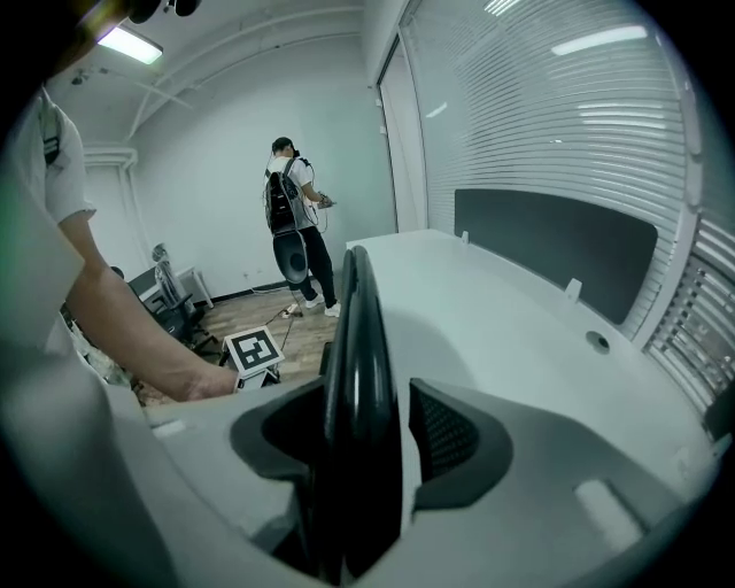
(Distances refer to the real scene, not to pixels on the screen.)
**What's the distance between point [353, 155] and point [454, 294]? No need to be exact.**
about 7 ft

**Distance of point [424, 377] from camera < 0.4 ft? (Y/N)**
N

**Which of point [454, 294] and point [342, 186] is the camera farther from?**
point [342, 186]

**Compared with point [267, 324], is point [371, 202] farther from the camera? (Y/N)**
Y

**Is the gap between the camera and point [353, 155] smaller than 9 ft? (Y/N)**
Y

**How distant is point [424, 377] from point [371, 202]? No need to be exact.**
about 7 ft

